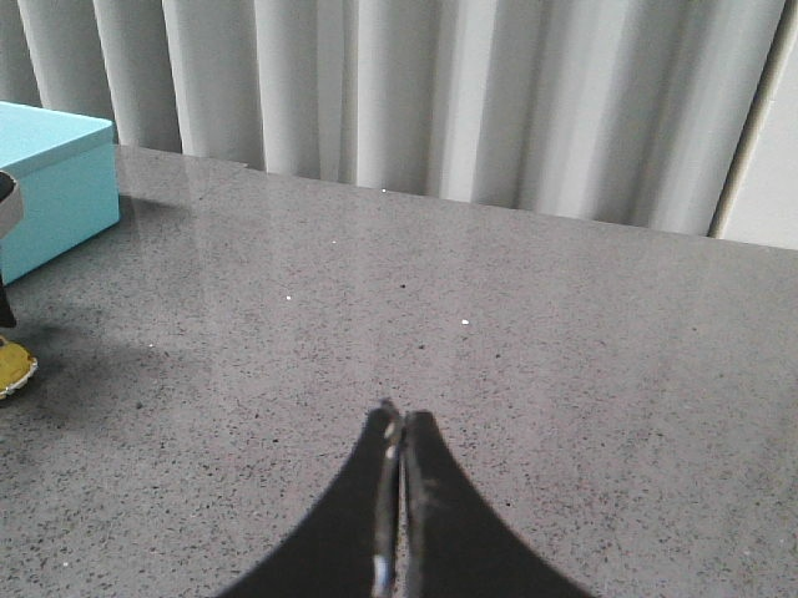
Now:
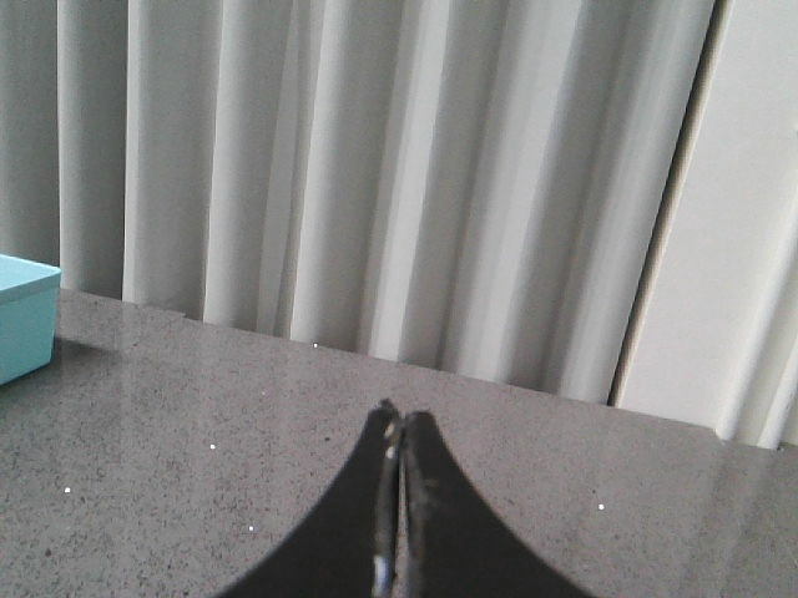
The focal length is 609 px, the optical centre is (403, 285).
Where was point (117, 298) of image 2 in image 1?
[177, 152]
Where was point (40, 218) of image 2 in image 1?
[86, 71]
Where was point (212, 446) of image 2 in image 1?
[288, 297]
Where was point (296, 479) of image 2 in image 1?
[374, 327]
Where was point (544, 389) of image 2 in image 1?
[636, 222]
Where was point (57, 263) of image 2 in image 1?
[110, 118]
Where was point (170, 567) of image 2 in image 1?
[257, 415]
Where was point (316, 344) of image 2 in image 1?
[384, 189]
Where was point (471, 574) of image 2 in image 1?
on the gripper
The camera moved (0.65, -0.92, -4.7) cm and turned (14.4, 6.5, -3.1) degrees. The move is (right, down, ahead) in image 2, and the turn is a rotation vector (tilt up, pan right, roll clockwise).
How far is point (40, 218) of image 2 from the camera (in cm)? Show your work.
Same point in image 1: (86, 71)
Lens distortion: small
Corrected for the turn = (86, 71) rotated by (-14.4, -6.5, 3.1) degrees = (23, 205)
Shift in x = 23 - 40 = -17 px
Pixels from centre = 23 - 403 = -380 px
Depth = (focal length × move right - pixels from centre × move ahead) / shift = (609 × 0.65 - (-380) × (-4.7)) / (-17) = (395.85 - 1786) / (-17) = -1390.15 / (-17) = 81.8 cm
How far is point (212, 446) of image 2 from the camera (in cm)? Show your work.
Same point in image 1: (288, 297)
Lens distortion: small
Corrected for the turn = (288, 297) rotated by (-14.4, -6.5, 3.1) degrees = (204, 448)
Shift in x = 204 - 212 = -8 px, too small to triangulate
Depth by eye ≈ 54.4 cm
